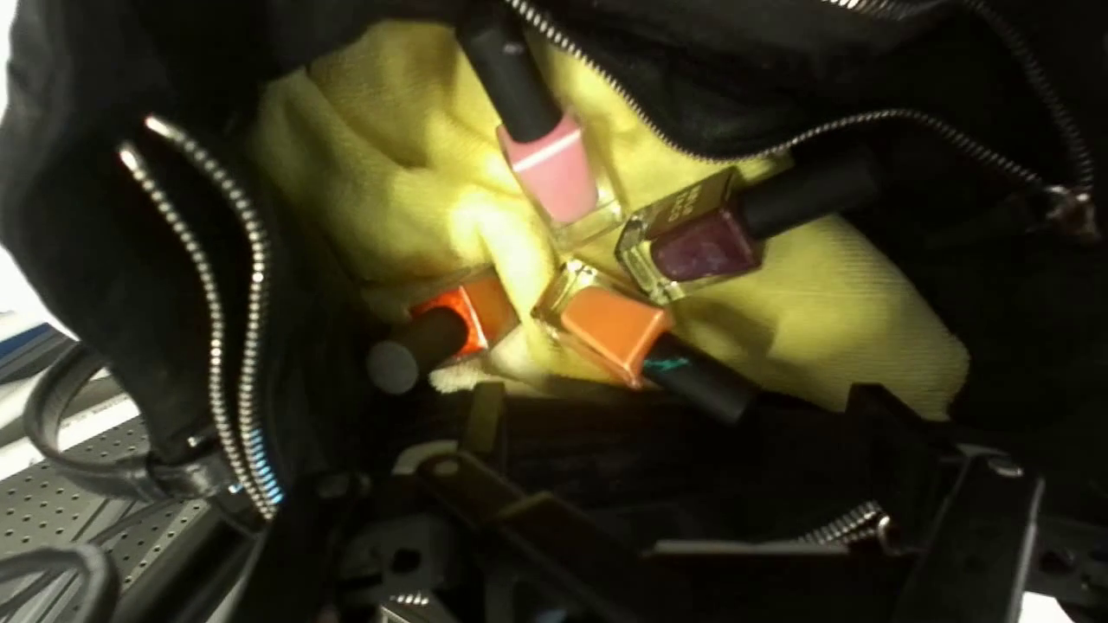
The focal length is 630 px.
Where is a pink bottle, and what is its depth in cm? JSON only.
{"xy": [540, 137], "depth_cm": 19.1}
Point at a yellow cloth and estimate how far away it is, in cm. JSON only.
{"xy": [375, 148], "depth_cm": 21.5}
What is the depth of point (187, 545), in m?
0.229
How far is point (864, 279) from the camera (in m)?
0.207
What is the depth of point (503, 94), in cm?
18.0
